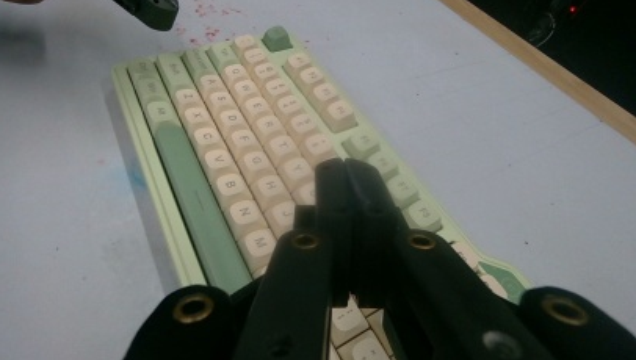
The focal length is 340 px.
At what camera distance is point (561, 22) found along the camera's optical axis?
1.612m

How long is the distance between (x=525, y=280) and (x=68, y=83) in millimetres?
322

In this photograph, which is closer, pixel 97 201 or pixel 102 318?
pixel 102 318

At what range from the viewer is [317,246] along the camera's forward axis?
72 mm

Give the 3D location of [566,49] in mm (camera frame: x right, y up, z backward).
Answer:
(1183, 624, -1613)

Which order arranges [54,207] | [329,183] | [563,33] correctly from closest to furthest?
[329,183] < [54,207] < [563,33]

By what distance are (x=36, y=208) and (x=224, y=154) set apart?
0.349ft

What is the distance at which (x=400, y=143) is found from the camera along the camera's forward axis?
26.9 centimetres

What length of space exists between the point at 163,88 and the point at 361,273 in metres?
0.198

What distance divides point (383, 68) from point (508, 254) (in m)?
0.201

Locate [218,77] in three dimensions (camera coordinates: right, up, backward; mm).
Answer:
(-68, 71, -233)

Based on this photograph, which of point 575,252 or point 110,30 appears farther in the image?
point 110,30

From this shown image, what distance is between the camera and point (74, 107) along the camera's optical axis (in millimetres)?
233

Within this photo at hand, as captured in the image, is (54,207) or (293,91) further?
(293,91)

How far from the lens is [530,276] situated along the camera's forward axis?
214mm

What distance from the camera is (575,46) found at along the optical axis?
1579 millimetres

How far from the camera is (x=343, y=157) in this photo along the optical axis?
0.207m

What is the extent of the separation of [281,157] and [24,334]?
144 millimetres

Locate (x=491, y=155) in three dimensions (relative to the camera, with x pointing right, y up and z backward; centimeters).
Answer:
(14.2, 2.0, -27.9)

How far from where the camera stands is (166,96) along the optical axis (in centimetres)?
21.9

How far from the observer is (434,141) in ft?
0.910

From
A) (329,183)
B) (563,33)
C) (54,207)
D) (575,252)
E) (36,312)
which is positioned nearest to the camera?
(329,183)

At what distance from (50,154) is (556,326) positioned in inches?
10.14
